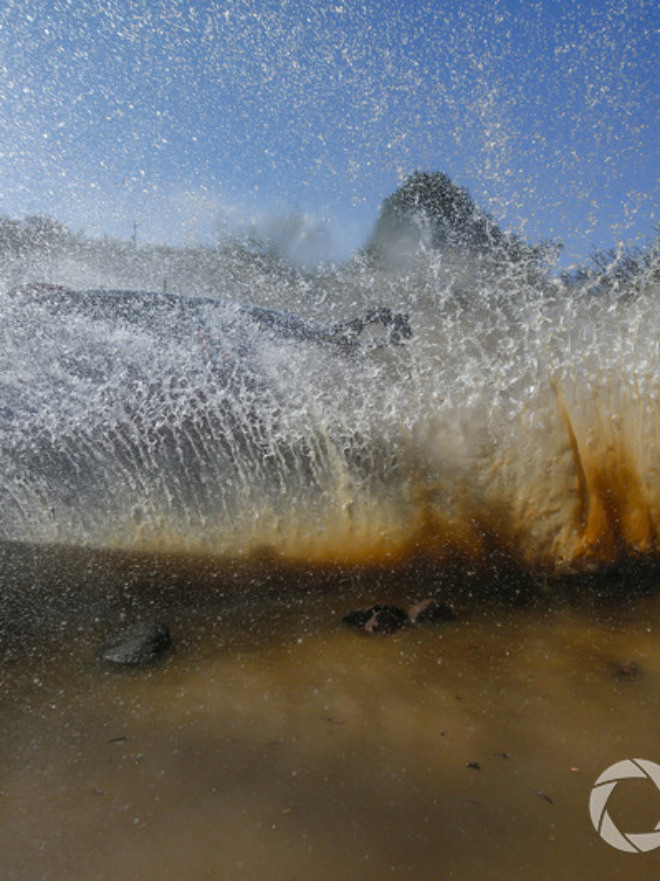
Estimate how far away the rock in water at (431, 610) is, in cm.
260.7
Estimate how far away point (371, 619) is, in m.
2.58
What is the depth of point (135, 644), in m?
2.38
